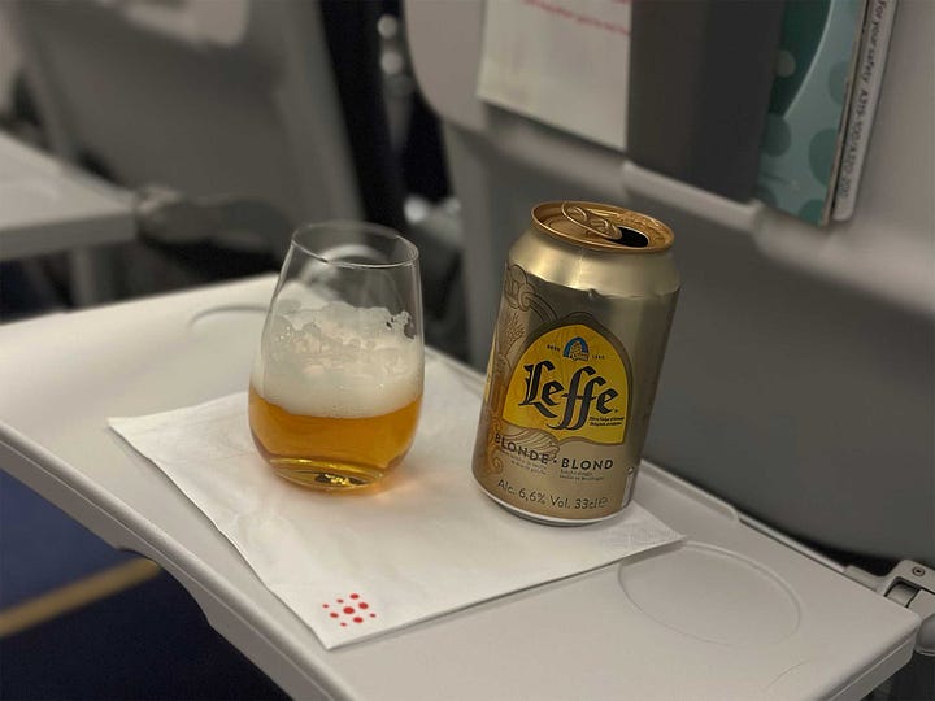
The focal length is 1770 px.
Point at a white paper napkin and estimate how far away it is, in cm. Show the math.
Pixel: (383, 527)
Edge pixels: (111, 422), (675, 539)
Size in pixels = √((675 - 111)² + (539 - 422)²) = 576 px
Physical size ≈ 21.3 cm
Depth = focal length × physical size / size in pixels = 1770 × 21.3 / 576 = 65.5 cm
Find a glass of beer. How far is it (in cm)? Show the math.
Pixel: (340, 357)
Edge pixels: (322, 490), (359, 222)
Size in pixels = √((359 - 322)² + (490 - 222)²) = 271 px
Physical size ≈ 10.1 cm
Depth = focal length × physical size / size in pixels = 1770 × 10.1 / 271 = 66.0 cm
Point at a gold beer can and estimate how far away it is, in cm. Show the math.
Pixel: (574, 362)
Edge pixels: (543, 521), (608, 207)
Size in pixels = √((608 - 543)² + (521 - 207)²) = 321 px
Physical size ≈ 11.6 cm
Depth = focal length × physical size / size in pixels = 1770 × 11.6 / 321 = 64.0 cm
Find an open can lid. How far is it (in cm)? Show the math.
Pixel: (603, 226)
Edge pixels: (533, 213), (674, 239)
Size in pixels = √((674 - 533)² + (239 - 213)²) = 143 px
Physical size ≈ 5.2 cm
Depth = focal length × physical size / size in pixels = 1770 × 5.2 / 143 = 64.4 cm
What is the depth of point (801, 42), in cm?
66.6
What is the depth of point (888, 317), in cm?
67.9
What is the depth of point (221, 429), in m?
0.704
